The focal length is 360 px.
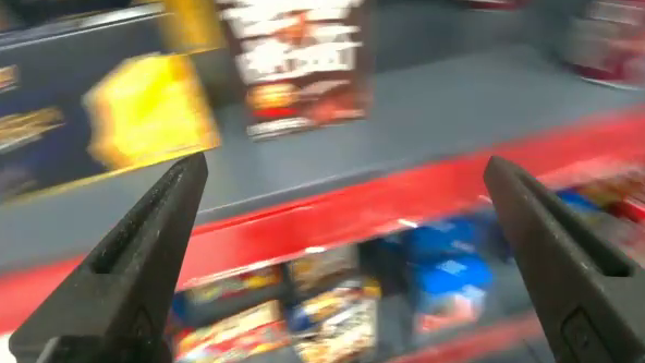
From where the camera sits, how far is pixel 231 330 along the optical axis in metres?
0.427

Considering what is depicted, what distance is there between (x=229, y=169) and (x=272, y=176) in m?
0.031

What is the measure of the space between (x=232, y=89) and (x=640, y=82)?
0.322 metres

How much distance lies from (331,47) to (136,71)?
0.378 feet

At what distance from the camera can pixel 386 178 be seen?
228 mm

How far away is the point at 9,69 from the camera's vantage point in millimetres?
185

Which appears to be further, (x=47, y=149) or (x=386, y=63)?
(x=386, y=63)

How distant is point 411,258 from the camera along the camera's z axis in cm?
47.8

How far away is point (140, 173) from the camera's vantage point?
240 mm

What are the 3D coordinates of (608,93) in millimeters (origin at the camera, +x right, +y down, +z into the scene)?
(223, -69, 285)

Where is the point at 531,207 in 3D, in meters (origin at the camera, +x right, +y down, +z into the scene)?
(0.057, 0.007, 0.098)

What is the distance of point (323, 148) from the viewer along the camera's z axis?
24.7 cm

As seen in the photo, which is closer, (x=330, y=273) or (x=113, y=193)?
(x=113, y=193)

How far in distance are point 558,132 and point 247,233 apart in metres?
0.227

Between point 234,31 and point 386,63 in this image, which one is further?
point 386,63

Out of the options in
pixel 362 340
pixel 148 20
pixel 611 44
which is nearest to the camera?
pixel 148 20

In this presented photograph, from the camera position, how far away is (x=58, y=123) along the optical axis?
0.208 m

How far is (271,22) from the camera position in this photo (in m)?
0.203

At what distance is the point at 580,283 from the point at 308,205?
154 mm

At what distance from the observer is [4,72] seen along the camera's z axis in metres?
0.185

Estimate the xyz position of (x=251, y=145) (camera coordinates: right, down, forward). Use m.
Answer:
(-0.051, -0.025, 0.254)

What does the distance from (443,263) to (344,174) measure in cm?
28.1

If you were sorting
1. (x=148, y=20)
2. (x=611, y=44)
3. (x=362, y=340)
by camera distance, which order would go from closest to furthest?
(x=148, y=20), (x=611, y=44), (x=362, y=340)
